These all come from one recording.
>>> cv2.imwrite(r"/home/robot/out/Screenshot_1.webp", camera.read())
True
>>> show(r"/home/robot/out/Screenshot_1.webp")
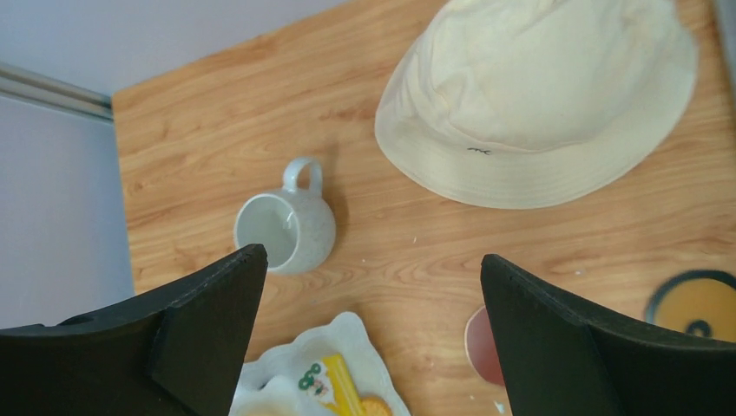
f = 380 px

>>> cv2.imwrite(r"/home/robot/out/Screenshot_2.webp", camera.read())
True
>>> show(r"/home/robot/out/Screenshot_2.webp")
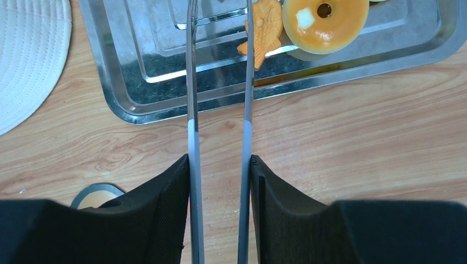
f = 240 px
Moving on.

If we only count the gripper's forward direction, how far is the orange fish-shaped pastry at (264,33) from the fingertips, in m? approx. 0.125 meters
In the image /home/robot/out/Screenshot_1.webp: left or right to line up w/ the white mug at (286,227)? left
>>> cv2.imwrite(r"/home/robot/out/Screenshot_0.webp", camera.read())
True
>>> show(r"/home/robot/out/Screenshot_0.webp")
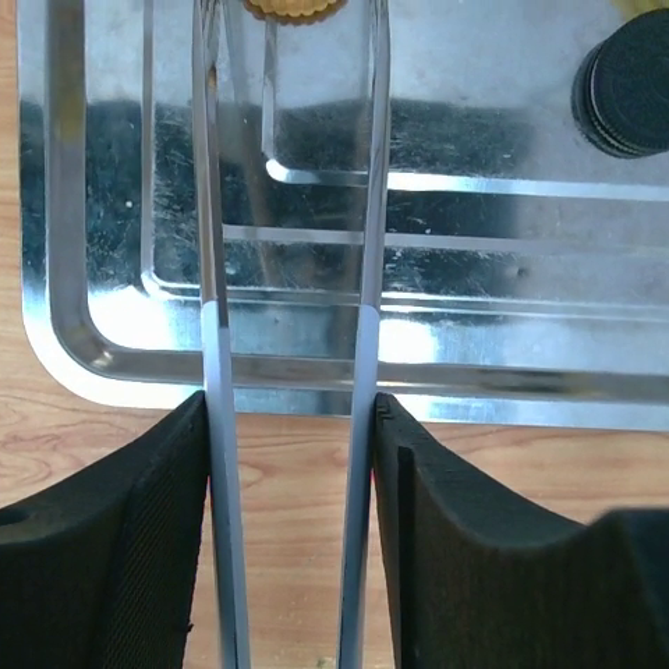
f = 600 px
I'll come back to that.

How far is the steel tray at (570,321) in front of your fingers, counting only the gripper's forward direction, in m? approx. 0.068 meters
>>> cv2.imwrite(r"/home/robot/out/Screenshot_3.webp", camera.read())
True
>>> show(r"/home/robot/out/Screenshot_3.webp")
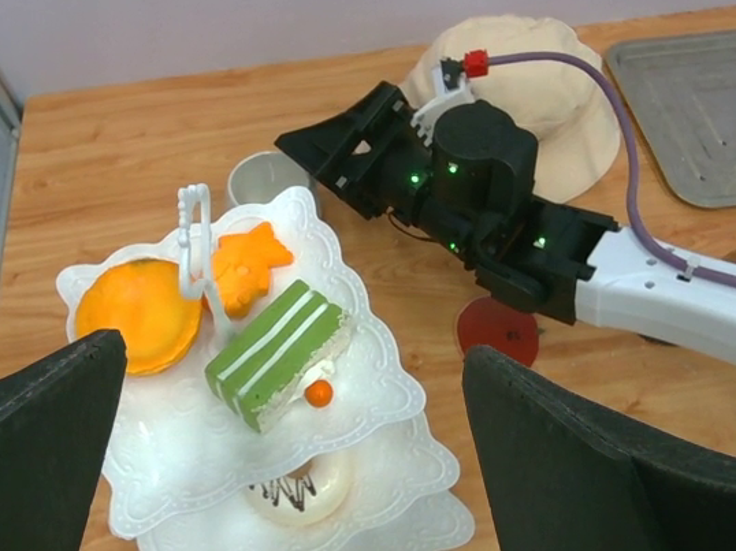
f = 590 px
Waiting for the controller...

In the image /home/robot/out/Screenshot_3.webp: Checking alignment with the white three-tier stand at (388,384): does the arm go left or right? right
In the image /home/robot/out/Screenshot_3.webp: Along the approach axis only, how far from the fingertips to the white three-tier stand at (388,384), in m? approx. 0.058 meters
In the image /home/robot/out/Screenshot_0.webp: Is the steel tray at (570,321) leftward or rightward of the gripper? right
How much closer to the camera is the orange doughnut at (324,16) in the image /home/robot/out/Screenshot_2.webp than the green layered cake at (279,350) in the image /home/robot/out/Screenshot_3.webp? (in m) 0.060 meters
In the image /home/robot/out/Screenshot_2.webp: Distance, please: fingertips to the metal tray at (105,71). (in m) approx. 0.176 meters
